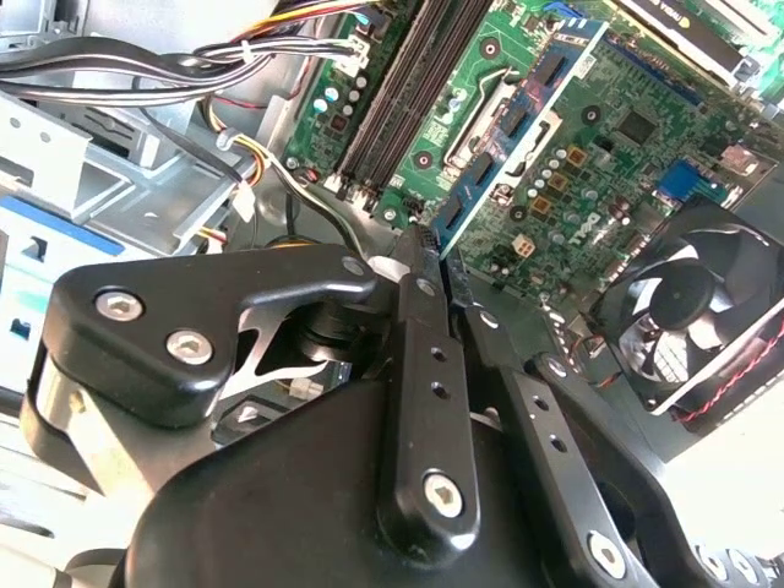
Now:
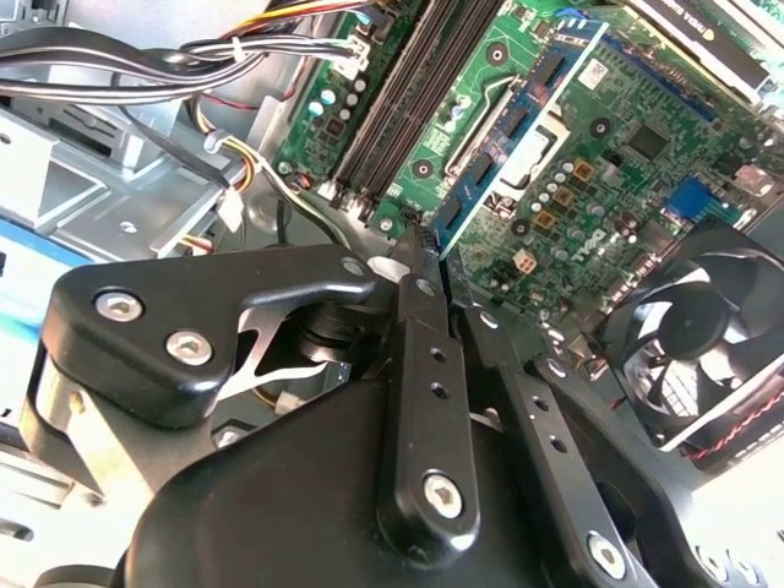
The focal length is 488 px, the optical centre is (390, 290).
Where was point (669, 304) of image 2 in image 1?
[659, 279]
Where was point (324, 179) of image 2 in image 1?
[329, 172]
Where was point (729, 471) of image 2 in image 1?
[715, 430]
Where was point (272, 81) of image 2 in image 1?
[279, 81]
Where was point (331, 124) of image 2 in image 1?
[335, 120]
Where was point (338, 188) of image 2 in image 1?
[343, 180]
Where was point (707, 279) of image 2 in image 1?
[696, 255]
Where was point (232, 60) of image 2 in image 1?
[241, 62]
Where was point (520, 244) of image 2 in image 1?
[518, 229]
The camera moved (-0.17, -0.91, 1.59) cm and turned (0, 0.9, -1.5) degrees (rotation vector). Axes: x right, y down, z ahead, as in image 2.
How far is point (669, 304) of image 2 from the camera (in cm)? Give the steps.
Same point in image 1: (659, 279)
Lens distortion: small
With the camera's turn undone = (659, 279) rotated by (0, -0.9, 1.5) degrees = (649, 286)
Disparity in x = 649 - 669 = -20 px
Pixels from centre = 649 - 390 = 259 px
Depth = (focal length * move right - pixels from centre * move ahead) / disparity = (488 * (-0.17) - 259 * 1.59) / (-20) = (-82.96 - 411.81) / (-20) = -494.77 / (-20) = 24.7 cm
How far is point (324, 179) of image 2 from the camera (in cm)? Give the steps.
Same point in image 1: (329, 172)
Lens distortion: small
With the camera's turn undone = (329, 172) rotated by (0, -0.9, 1.5) degrees = (324, 170)
Disparity in y = 170 - 179 = -9 px, too small to triangulate
Depth ≈ 30.1 cm
